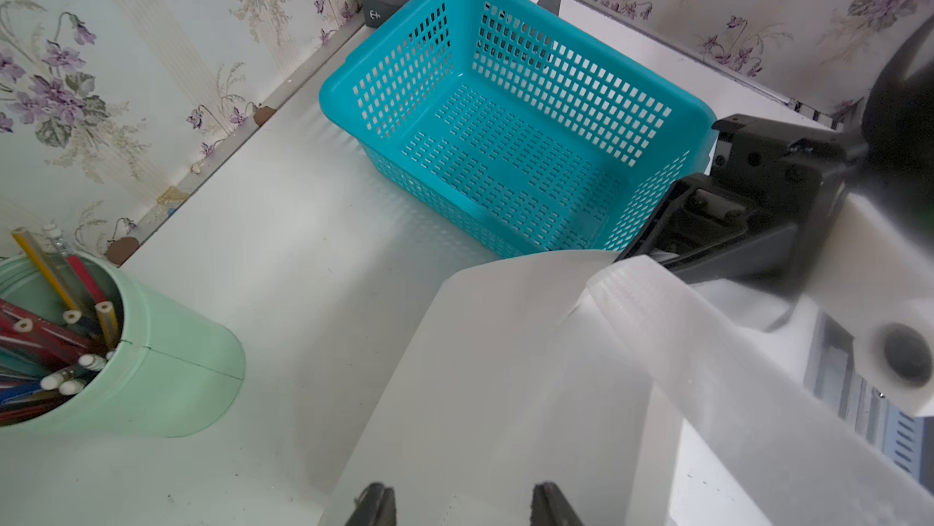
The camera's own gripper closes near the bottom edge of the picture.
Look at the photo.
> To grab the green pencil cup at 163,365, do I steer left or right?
Left
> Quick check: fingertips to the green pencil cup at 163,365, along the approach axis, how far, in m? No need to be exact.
0.14m
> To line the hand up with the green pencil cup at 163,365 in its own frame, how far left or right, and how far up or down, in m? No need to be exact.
0.21m to the left; 0.07m down
